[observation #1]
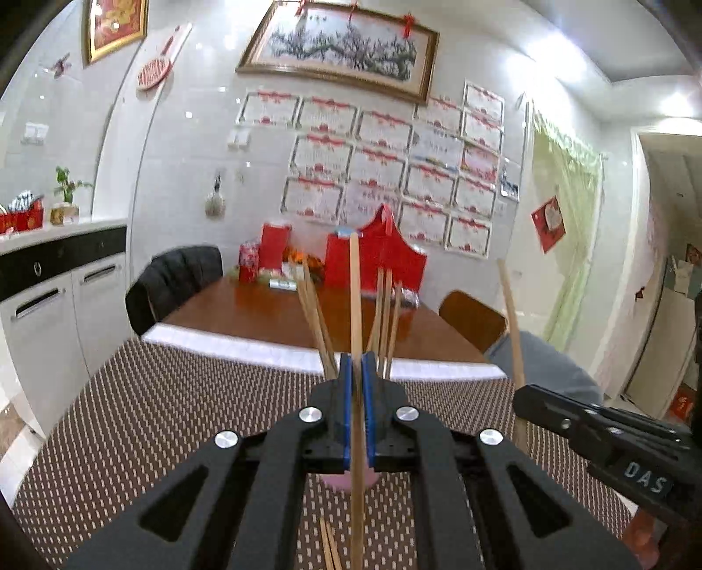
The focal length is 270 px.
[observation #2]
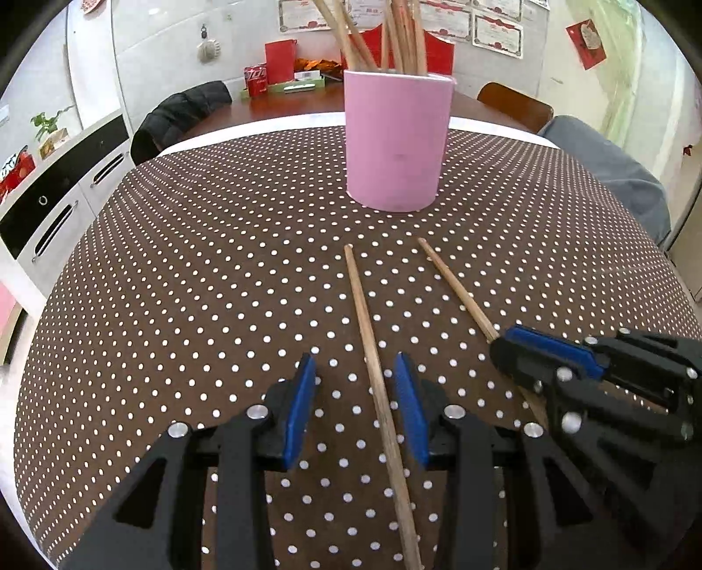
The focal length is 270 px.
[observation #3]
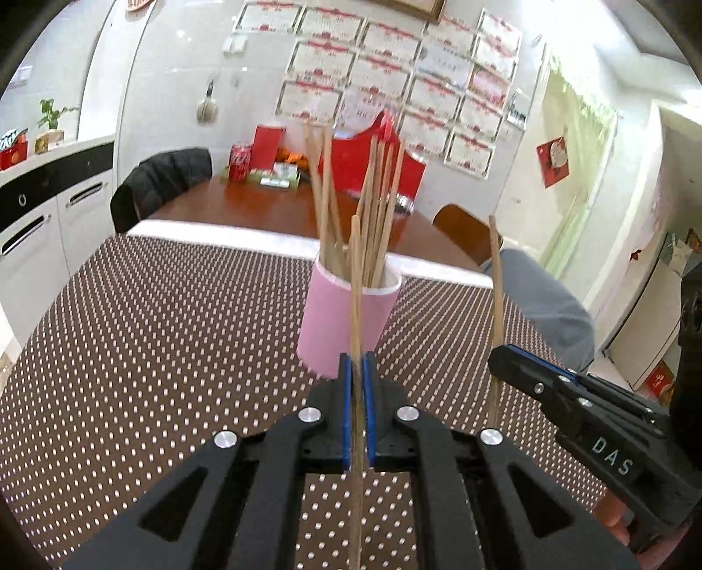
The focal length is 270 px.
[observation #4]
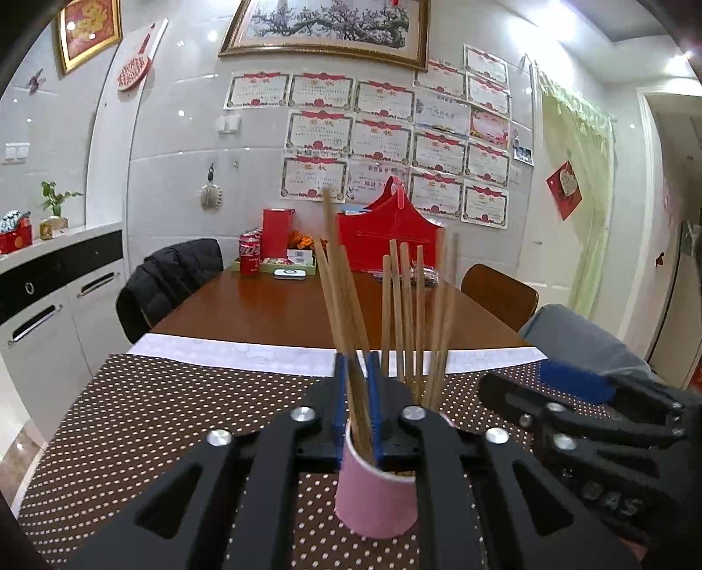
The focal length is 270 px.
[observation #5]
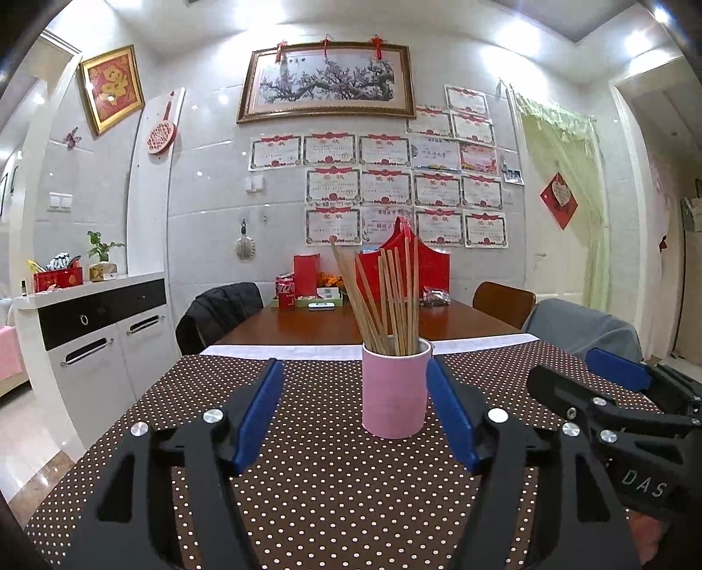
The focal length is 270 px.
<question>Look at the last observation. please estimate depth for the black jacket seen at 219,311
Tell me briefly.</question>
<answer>I'd estimate 81.5 centimeters.</answer>
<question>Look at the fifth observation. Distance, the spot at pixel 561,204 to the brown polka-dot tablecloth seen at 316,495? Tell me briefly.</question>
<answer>The distance is about 211.4 centimeters.</answer>
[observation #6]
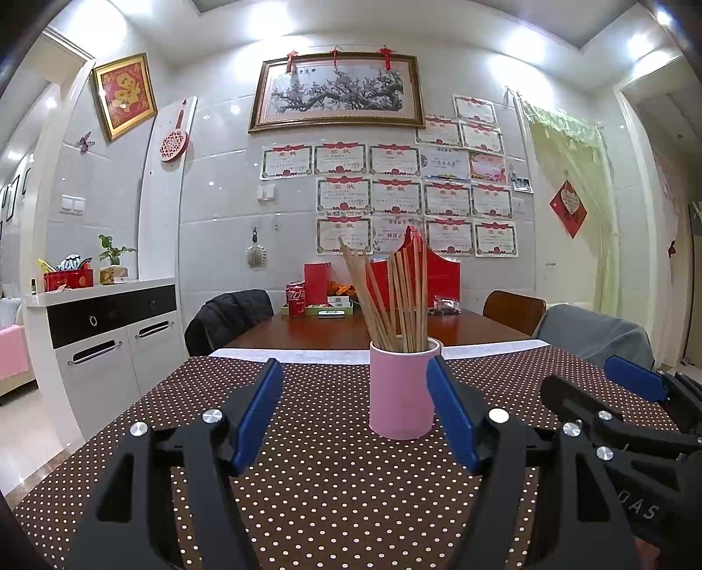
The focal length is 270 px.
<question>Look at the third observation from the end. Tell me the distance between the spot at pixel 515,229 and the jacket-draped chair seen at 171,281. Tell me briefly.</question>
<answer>About 150.8 centimeters, straight-line.</answer>
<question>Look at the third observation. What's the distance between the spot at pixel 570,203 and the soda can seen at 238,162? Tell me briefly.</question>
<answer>Looks like 220.7 centimeters.</answer>
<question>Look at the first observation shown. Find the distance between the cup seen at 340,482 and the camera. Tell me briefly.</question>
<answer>Roughly 23.8 centimeters.</answer>
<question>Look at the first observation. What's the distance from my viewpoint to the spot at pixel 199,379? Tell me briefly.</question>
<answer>The depth is 35.5 centimeters.</answer>
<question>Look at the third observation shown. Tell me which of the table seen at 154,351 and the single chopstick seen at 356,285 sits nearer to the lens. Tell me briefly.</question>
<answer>The single chopstick is nearer.</answer>
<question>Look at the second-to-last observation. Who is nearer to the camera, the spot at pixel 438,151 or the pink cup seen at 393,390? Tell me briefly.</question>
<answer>Should be the pink cup seen at 393,390.</answer>
